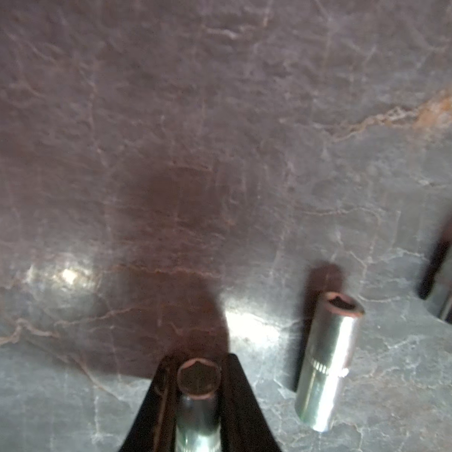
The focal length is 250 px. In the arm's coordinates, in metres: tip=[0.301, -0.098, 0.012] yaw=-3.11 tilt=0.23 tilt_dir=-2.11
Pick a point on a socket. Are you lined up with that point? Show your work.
Socket: at (199, 407)
Where the gripper would land: (198, 368)
Offset right in the picture ≈ -0.002 m
Offset up in the picture ≈ 0.001 m
Picture right, in the arm's axes = (cos(yaw), sin(yaw)) = (cos(-3.11), sin(-3.11)) = (-1.000, -0.032)
Picture up, in the arm's axes = (-sin(yaw), cos(yaw)) = (0.032, -1.000)
Move = offset right · picture right + offset up · picture up = -0.002 · (-1.000, -0.032) + 0.001 · (0.032, -1.000) = (0.002, -0.001) m
Goal = tip + move = (0.301, -0.098) + (0.002, -0.001) = (0.303, -0.099) m
Distance to move = √(0.002² + (-0.001)²) = 0.002 m
Lined up (within 0.02 m)? 0.002 < 0.02, so yes
